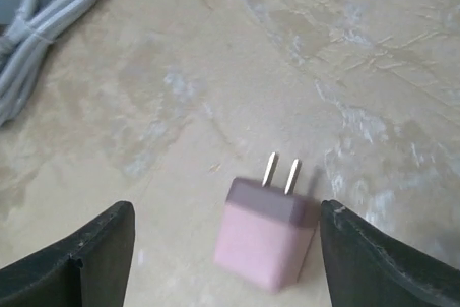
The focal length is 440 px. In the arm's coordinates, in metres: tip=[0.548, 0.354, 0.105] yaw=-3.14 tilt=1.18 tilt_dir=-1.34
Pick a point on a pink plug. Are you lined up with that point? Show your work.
Pink plug: pixel (269, 216)
Where the gripper would land if lowered vertically: (288, 221)
Gap right in the picture ≈ -0.009 m
Gap up in the picture ≈ 0.003 m
Picture right, in the arm's axes = (cos(yaw), sin(yaw)) = (cos(-3.14), sin(-3.14)) = (-1.000, -0.002)
Picture up, in the arm's axes = (-sin(yaw), cos(yaw)) = (0.002, -1.000)
Move = gap right · picture right + gap up · picture up = -0.009 · (-1.000, -0.002) + 0.003 · (0.002, -1.000) = (0.009, -0.003) m
New position = tip + move = (0.548, 0.354) + (0.009, -0.003) = (0.557, 0.351) m
Length of the move = √(0.009² + (-0.003)²) = 0.009 m
Lined up (within 0.02 m)? 0.009 < 0.02, so yes
